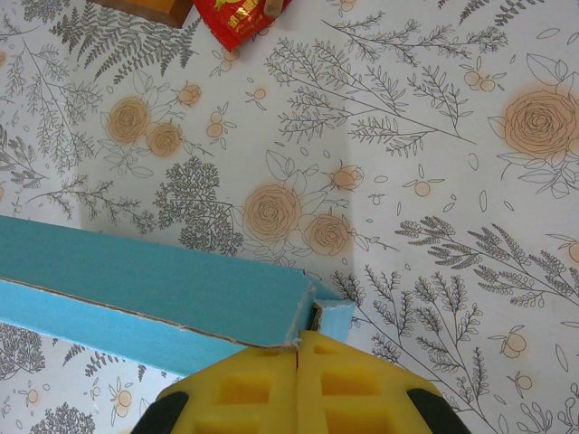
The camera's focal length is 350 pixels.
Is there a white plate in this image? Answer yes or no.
no
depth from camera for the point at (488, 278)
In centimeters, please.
20.0 cm
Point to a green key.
green key not visible
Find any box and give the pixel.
(145, 280)
